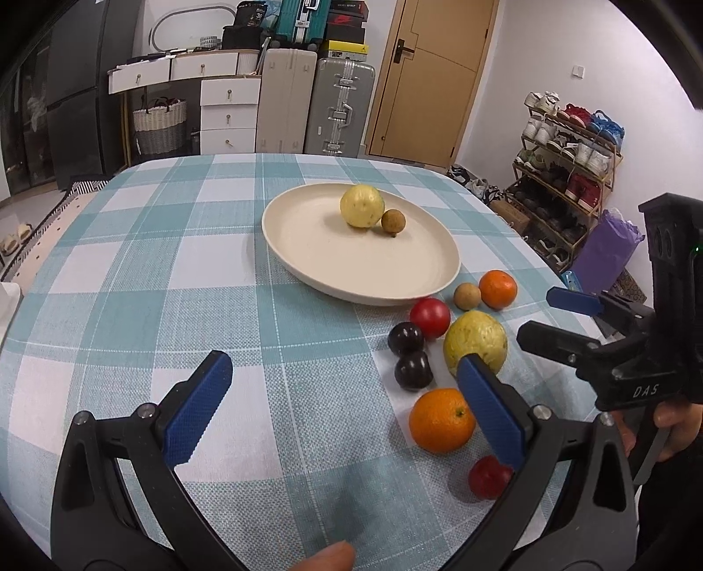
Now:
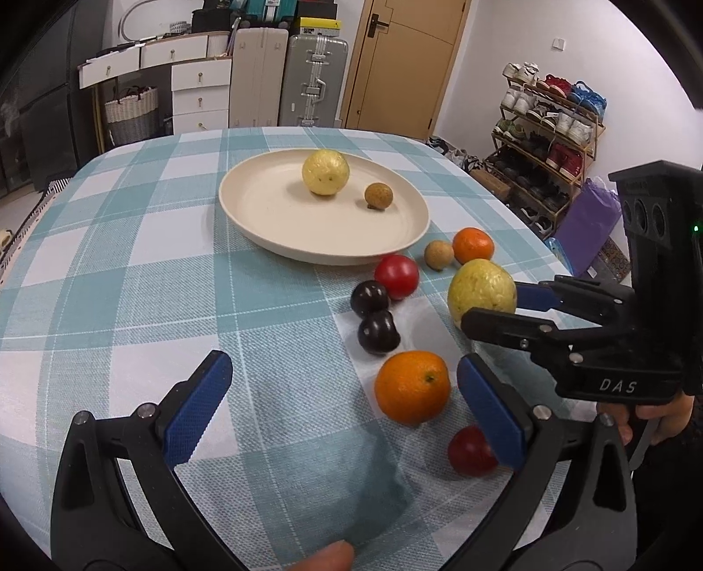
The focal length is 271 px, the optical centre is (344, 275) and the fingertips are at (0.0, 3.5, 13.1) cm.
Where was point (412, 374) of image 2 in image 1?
[444, 409]
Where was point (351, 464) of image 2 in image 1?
[384, 487]
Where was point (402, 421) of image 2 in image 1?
[431, 450]
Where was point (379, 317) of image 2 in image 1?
[415, 357]
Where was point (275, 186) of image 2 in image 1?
[313, 218]
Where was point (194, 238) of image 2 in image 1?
[235, 267]
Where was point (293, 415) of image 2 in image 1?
[334, 443]
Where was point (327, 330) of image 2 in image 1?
[366, 366]
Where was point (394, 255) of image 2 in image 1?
[428, 298]
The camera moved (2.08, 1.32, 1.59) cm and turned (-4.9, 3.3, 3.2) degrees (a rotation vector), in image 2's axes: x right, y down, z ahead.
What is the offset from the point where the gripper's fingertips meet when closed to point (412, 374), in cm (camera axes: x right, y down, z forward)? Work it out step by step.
Same point in image 1: (444, 409)
Lens distortion: too large to triangulate
Depth by eye ≈ 13.9 cm
Right of the camera ≈ 3.8 cm
Down from the camera ≈ 5.5 cm
From the fingertips = (right, down, depth) − fingertips = (3.8, 5.5, 13.9) − (0.0, 3.5, 13.1) = (3.8, 2.0, 0.8) cm
If I closed now, would that point be between the fingertips? no
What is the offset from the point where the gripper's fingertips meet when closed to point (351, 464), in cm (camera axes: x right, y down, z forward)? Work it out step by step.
Same point in image 1: (384, 487)
Lens distortion: too large to triangulate
Depth by eye ≈ 12.9 cm
Right of the camera ≈ 0.4 cm
Down from the camera ≈ 11.0 cm
From the fingertips = (right, down, depth) − fingertips = (0.4, 11.0, 12.9) − (0.0, 3.5, 13.1) = (0.4, 7.5, -0.2) cm
If I closed now, would that point be between the fingertips? no
